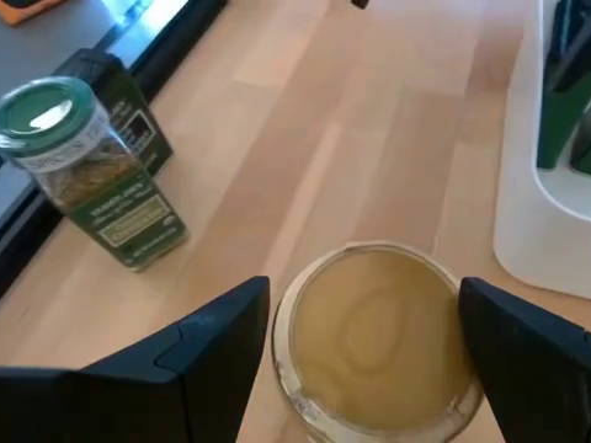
Question: Measuring in pixels up from the bottom edge of the photo, is the tan-topped jar at pixel (372, 329) at a greater height than the green-lidded jar at pixel (86, 172)?
Answer: No.

Question: Seen from the camera, is the motion left or right when the hand shifts sideways from where the green-lidded jar at pixel (86, 172) is to where the tan-topped jar at pixel (372, 329) is?
Answer: Right.

Question: Listing them left to right as the camera sees them, which should I name first, the tan-topped jar at pixel (372, 329) or the green-lidded jar at pixel (86, 172)?
Answer: The green-lidded jar.

